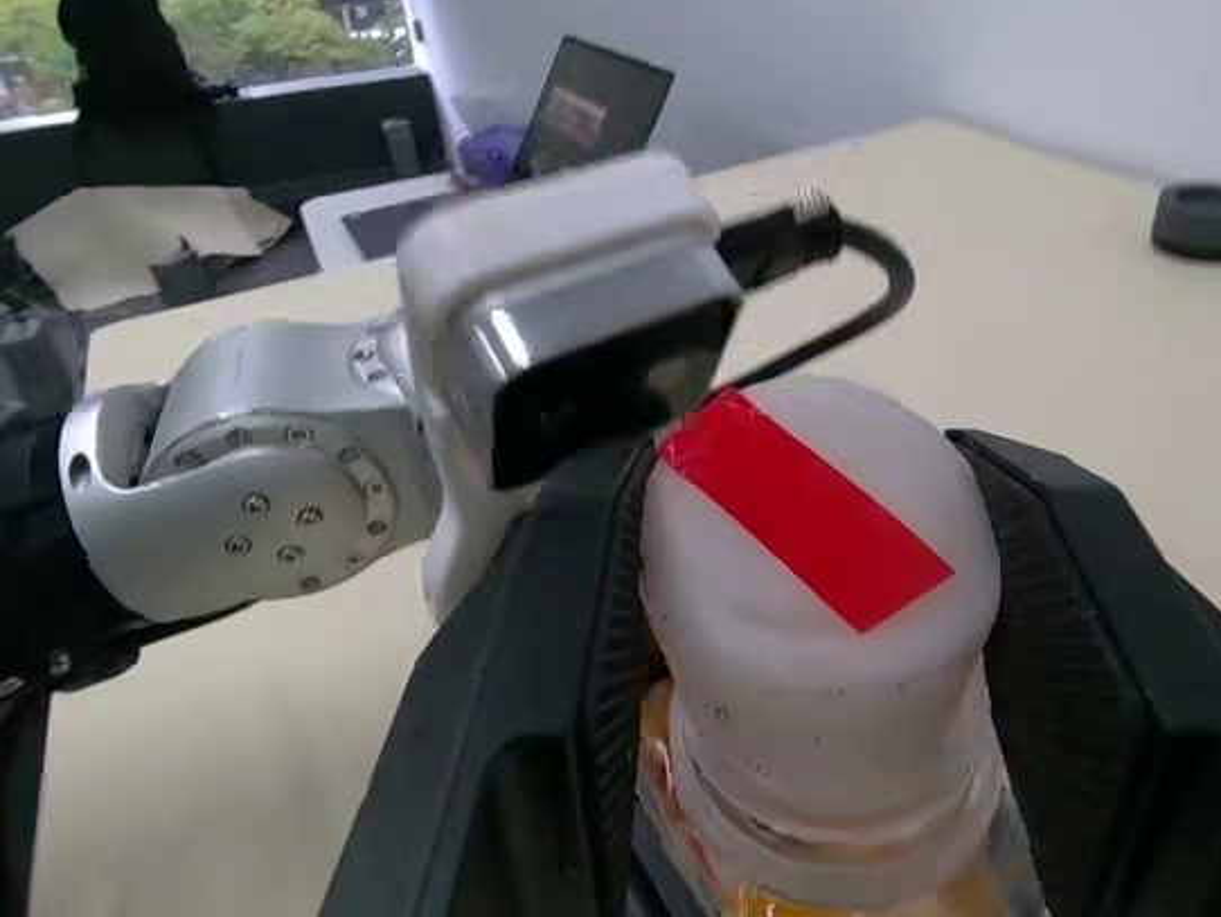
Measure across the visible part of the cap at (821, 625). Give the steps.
Physical span ≈ 4.7 cm
Edge pixels: (821, 379), (821, 837)
Apparent span = 837 - 379 = 458 px
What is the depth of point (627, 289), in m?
0.129
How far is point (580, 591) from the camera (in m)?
0.068
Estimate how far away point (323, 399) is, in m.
0.210
